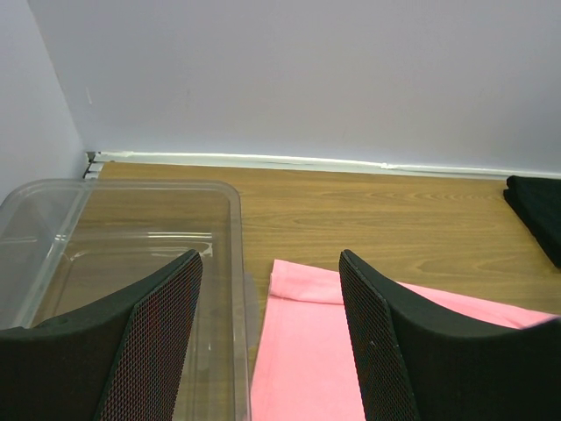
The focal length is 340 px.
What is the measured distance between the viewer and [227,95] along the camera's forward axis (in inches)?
24.50

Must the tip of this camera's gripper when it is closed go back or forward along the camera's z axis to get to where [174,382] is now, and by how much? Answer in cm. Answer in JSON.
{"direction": "back", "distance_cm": 3.5}

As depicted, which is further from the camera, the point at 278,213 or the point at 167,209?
the point at 278,213

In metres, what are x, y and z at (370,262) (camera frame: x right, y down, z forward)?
(0.141, 0.077, 0.556)

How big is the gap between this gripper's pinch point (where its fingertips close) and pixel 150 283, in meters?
0.058

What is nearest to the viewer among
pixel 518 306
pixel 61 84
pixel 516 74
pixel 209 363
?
pixel 209 363

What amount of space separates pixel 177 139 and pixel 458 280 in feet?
1.870

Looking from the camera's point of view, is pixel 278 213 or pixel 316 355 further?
pixel 278 213

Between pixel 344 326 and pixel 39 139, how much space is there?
0.548 meters

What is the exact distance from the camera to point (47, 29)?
1.732 feet

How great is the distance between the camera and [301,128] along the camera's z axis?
681mm

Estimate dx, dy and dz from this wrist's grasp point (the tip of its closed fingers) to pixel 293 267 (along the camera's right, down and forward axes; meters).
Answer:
(0.021, 0.064, 0.379)

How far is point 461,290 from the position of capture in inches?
21.22

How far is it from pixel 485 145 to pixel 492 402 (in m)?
0.825

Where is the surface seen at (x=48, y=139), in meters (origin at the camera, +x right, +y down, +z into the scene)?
(-0.387, -0.126, 0.560)

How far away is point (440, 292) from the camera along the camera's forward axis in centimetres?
53.2

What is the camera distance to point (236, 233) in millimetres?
459

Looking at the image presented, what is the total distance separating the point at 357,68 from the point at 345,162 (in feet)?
0.649

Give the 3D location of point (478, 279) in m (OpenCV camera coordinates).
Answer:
(0.320, 0.105, 0.558)

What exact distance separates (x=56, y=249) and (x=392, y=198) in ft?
1.905

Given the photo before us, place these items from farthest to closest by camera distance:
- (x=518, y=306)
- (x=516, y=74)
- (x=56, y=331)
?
1. (x=516, y=74)
2. (x=518, y=306)
3. (x=56, y=331)

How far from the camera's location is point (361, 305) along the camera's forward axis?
109 mm

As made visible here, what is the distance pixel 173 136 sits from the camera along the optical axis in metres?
0.674

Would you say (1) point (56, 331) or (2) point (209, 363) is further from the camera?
(2) point (209, 363)

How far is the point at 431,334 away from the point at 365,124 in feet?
2.211

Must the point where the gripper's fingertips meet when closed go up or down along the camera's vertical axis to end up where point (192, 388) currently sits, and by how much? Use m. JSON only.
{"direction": "down", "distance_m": 0.186}

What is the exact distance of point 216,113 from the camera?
0.647 m
